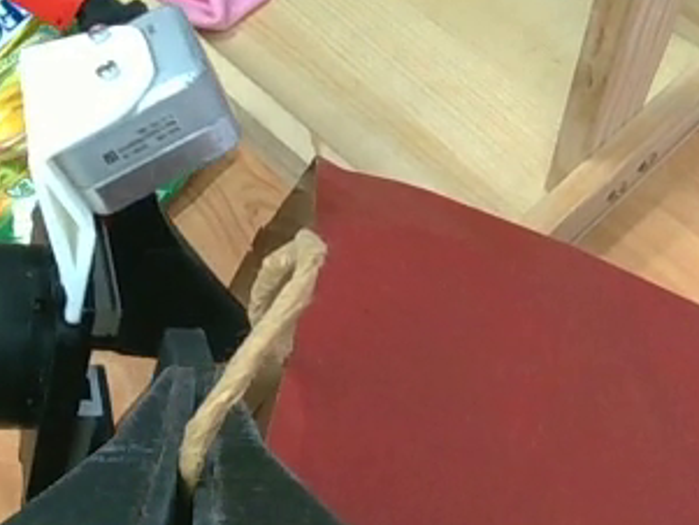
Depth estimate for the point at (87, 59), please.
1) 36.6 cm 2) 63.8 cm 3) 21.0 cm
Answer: 3) 21.0 cm
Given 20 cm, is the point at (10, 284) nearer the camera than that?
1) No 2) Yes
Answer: 1) No
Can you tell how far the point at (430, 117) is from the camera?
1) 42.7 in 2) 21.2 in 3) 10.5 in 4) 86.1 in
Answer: 2) 21.2 in
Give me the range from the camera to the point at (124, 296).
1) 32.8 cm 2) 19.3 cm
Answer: 1) 32.8 cm
